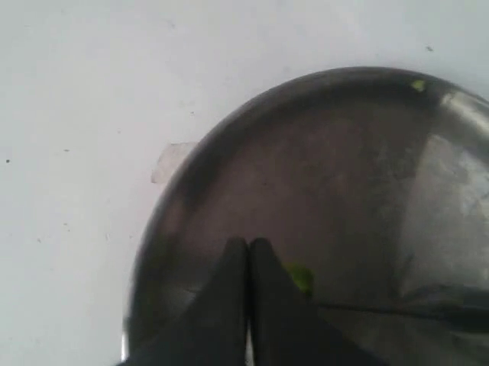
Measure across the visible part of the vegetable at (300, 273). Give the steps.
Physical span ≈ 1.6 cm
Opposite edges: (294, 264), (313, 292)
Span in pixels = sqrt((313 - 294)^2 + (292 - 264)^2) = 34 px
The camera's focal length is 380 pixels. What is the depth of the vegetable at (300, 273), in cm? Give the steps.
Depth = focal length * physical span / span in pixels = 380 * 1.6 / 34 = 17.9 cm
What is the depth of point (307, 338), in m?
0.067
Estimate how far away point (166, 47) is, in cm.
21.9
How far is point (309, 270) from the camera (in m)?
0.192
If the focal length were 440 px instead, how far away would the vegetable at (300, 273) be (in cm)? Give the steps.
Depth = focal length * physical span / span in pixels = 440 * 1.6 / 34 = 20.7 cm
